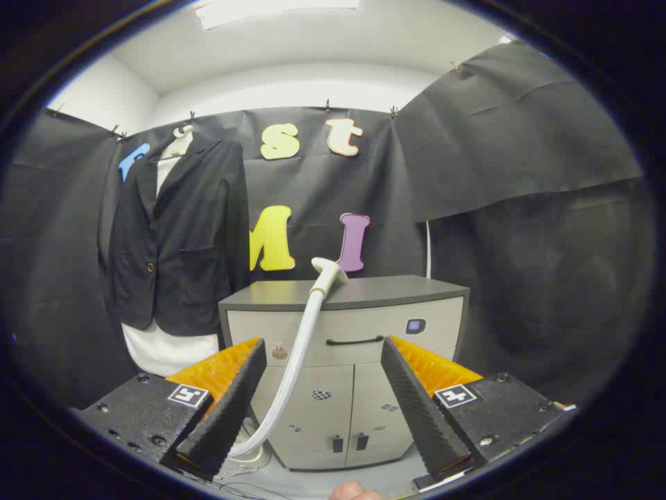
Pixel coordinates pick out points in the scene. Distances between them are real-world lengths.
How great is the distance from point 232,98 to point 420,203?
1.571m

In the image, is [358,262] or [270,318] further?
[358,262]

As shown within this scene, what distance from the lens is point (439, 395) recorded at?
0.206 ft

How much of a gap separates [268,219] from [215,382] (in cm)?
91.5

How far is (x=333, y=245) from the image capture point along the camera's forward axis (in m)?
1.039

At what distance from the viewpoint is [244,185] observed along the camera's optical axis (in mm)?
600

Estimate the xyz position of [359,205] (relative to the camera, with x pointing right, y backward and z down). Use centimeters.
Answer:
(12.9, -105.9, -24.4)

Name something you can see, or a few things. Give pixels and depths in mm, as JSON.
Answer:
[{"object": "small button", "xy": [149, 267], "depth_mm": 411}, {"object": "white shirt", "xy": [165, 351], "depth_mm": 375}, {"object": "cabinet", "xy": [343, 347], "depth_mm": 394}, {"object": "hose", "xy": [293, 367], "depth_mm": 285}, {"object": "black jacket", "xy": [180, 236], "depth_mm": 452}]

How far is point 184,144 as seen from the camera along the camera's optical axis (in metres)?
0.508

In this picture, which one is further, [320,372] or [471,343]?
[471,343]

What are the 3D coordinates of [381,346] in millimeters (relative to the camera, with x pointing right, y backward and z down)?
(97, -401, 221)

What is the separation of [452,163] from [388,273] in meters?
0.658

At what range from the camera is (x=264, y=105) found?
1.136m

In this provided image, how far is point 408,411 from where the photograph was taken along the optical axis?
0.073 metres

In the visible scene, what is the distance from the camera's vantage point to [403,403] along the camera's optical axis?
0.082 metres

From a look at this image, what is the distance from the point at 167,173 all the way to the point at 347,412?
858mm

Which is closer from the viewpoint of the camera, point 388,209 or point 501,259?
point 501,259

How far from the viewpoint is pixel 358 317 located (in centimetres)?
40.0
